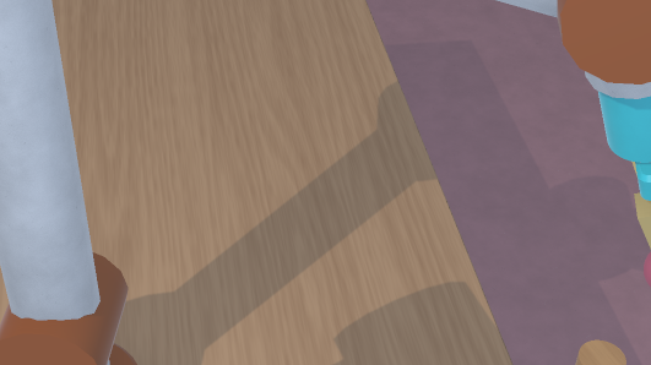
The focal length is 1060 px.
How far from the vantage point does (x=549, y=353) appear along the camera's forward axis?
6.266ft

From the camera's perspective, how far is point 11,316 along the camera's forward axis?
87.8cm

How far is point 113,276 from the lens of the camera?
935 millimetres

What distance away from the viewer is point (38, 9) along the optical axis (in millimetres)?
705

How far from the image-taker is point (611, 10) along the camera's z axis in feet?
2.019

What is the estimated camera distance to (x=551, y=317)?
77.91 inches
